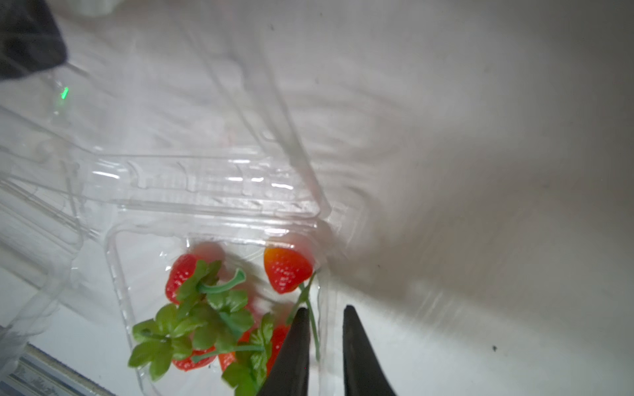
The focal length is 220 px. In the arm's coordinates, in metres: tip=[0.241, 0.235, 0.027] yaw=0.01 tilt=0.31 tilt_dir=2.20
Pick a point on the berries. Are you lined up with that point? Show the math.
Berries: pixel (286, 269)
Spot straight below the gripper: (326, 290)
Gap right in the image ≈ -0.021 m
Gap up in the image ≈ 0.012 m
Image right, in the arm's axes = (cos(yaw), sin(yaw)) = (cos(0.01), sin(0.01)) = (1.000, 0.010)
Image up, in the arm's axes = (-sin(yaw), cos(yaw)) = (-0.010, 1.000)
Move = gap right × image right + gap up × image up = -0.021 × (1.000, 0.010) + 0.012 × (-0.010, 1.000) = (-0.021, 0.012) m
New position = tip + move = (0.241, 0.235) + (-0.021, 0.012) = (0.220, 0.247) m
Length of the move = √((-0.021)² + 0.012²) = 0.024 m
Lined up (within 0.02 m)? 0.024 ≥ 0.02, so no
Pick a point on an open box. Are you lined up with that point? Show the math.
Open box: pixel (113, 268)
Spot straight below the gripper: (326, 290)
Gap right in the image ≈ -0.136 m
Gap up in the image ≈ -0.003 m
Image right, in the arm's axes = (cos(yaw), sin(yaw)) = (cos(0.01), sin(0.01)) = (1.000, 0.010)
Image up, in the arm's axes = (-sin(yaw), cos(yaw)) = (-0.010, 1.000)
Move = gap right × image right + gap up × image up = -0.136 × (1.000, 0.010) + (-0.003) × (-0.010, 1.000) = (-0.136, -0.004) m
New position = tip + move = (0.241, 0.235) + (-0.136, -0.004) = (0.105, 0.231) m
Length of the move = √((-0.136)² + (-0.004)²) = 0.136 m
Lined up (within 0.02 m)? 0.136 ≥ 0.02, so no
